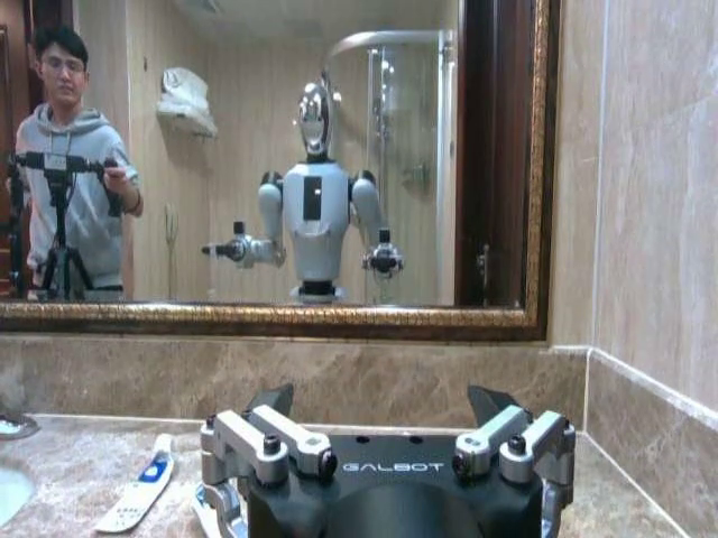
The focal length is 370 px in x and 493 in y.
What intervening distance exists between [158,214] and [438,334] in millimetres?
2169

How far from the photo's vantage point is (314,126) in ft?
4.702

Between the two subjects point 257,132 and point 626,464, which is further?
point 257,132

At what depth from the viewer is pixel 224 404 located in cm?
72.3

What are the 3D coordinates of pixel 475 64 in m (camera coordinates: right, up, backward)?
(0.512, 0.707, -1.619)

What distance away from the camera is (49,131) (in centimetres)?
146.0

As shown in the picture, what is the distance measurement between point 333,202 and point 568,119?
0.932 metres

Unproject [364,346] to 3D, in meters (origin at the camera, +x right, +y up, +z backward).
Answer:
(0.007, -0.103, -0.702)

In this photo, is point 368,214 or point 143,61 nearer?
point 368,214

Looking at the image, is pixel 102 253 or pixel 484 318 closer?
pixel 484 318

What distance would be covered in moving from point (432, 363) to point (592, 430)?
30.1cm

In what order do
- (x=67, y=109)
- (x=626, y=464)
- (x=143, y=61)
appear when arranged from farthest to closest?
(x=143, y=61) → (x=67, y=109) → (x=626, y=464)

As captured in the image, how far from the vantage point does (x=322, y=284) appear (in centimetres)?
154.6

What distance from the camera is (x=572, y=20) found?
2.164ft

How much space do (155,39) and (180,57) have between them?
238 mm

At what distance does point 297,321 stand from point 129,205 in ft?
4.054

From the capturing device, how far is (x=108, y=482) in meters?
0.563

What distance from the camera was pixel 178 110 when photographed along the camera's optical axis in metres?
2.269

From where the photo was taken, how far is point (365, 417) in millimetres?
708

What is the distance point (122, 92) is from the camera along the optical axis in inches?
77.52

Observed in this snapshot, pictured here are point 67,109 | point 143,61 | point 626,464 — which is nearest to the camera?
point 626,464

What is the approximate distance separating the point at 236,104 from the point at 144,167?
928 mm

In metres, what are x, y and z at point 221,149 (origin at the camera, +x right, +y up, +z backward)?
(-1.068, 0.725, -2.795)
